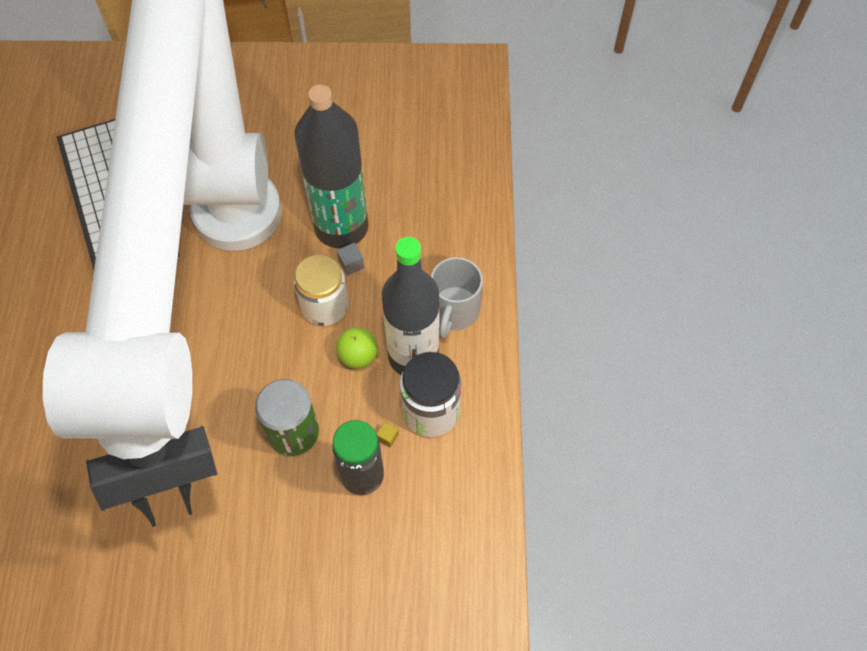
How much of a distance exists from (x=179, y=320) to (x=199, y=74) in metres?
0.378

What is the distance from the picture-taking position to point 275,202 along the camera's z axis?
1465 millimetres

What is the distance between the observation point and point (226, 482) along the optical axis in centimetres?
129.2

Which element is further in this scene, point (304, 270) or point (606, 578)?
point (606, 578)

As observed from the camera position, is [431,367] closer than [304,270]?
Yes

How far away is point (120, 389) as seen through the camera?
0.891 metres

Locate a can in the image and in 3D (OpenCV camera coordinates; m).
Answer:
(287,417), at (-0.193, 0.120, 1.218)

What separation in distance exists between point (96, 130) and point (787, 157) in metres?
1.812

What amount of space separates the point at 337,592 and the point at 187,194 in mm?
607

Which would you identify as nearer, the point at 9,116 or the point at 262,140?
the point at 262,140

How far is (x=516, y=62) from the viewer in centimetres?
267.5

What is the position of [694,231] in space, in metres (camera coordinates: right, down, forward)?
(0.680, -0.244, 2.409)

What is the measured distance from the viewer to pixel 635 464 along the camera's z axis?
2119mm

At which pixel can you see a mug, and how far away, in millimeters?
(458, 286), 1427 millimeters

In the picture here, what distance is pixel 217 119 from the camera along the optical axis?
4.216 ft

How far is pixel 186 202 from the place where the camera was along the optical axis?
1.379 metres

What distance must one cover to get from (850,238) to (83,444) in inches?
77.00

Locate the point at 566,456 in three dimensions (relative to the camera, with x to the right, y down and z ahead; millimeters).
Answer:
(307, 302, 2128)

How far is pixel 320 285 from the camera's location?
4.342 feet
